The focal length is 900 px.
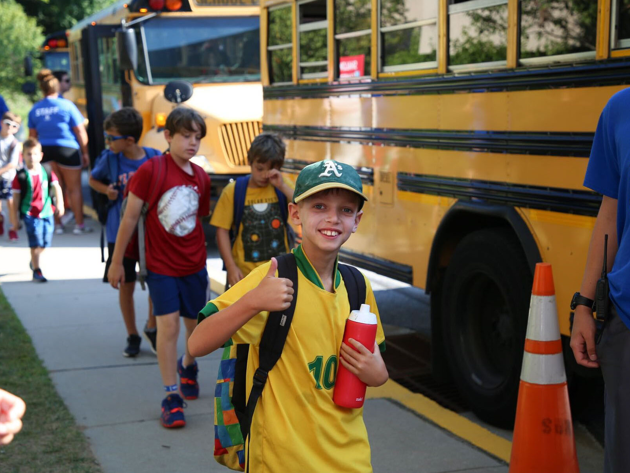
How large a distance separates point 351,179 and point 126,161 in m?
3.41

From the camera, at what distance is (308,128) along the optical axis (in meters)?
6.47

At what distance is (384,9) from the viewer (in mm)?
5338

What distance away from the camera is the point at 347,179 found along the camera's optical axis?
2457 millimetres

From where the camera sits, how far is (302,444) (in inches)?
93.6

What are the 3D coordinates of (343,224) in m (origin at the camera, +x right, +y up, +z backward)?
(0.08, 0.03, -2.48)

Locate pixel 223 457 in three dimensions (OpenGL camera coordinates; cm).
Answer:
(-27, -65, -265)

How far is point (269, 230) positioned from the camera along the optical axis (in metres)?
4.68

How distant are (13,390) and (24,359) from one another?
0.68 meters

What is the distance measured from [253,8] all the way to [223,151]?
1831mm

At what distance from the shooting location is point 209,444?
4369 millimetres

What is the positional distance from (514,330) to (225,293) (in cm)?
227

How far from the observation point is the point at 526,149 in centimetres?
420

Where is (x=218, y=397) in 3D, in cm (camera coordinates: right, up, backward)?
(-28, -46, -259)

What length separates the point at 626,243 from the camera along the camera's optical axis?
8.36ft

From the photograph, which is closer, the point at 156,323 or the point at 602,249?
the point at 602,249

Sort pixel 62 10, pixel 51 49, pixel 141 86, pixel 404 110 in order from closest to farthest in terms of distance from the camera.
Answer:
pixel 404 110
pixel 141 86
pixel 51 49
pixel 62 10

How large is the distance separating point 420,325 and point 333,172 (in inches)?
181

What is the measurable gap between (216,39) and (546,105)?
7.24 meters

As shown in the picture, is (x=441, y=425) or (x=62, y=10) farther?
(x=62, y=10)

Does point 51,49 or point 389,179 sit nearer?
point 389,179

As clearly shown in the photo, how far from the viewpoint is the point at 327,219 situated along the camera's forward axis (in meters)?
2.47

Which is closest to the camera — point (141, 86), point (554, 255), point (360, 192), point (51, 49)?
point (360, 192)
